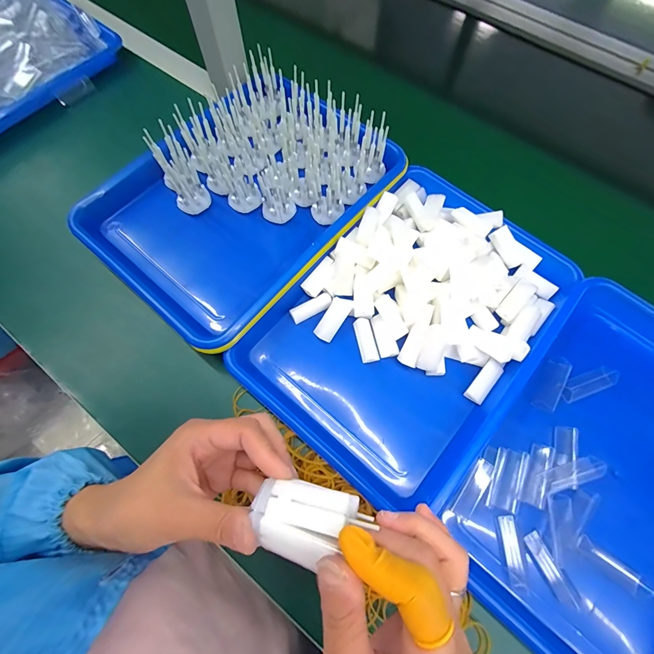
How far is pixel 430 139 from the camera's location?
1.411 metres

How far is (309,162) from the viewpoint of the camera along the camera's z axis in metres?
0.409

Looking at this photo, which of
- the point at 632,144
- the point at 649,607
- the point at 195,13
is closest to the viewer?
the point at 649,607

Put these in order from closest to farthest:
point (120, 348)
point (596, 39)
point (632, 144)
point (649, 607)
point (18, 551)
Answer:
point (18, 551), point (649, 607), point (120, 348), point (596, 39), point (632, 144)

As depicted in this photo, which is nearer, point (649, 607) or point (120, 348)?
point (649, 607)

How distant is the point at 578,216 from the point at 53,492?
1.972 m

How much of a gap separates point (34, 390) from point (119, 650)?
1007 millimetres

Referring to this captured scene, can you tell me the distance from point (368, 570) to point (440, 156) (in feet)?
5.430

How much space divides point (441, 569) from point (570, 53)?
5.706 ft

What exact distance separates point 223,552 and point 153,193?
0.408 m

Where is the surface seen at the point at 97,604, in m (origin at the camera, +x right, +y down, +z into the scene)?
(-0.130, 0.157, 0.191)

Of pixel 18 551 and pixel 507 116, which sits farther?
pixel 507 116

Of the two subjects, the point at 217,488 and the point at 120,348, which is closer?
the point at 217,488

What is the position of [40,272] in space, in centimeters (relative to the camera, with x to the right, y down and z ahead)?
(-61.2, -11.7, 71.9)

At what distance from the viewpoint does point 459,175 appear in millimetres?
1556

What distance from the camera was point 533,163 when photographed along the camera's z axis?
147.8cm

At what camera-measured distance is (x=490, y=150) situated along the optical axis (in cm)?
149.2

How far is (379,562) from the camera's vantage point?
0.156 m

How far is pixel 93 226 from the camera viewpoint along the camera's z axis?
0.383 m

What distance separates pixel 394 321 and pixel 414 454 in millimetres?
133

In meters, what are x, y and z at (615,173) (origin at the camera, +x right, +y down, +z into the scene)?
(1.234, -0.657, 1.442)

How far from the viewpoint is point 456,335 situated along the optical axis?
33.5 cm

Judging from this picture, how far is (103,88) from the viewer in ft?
1.692
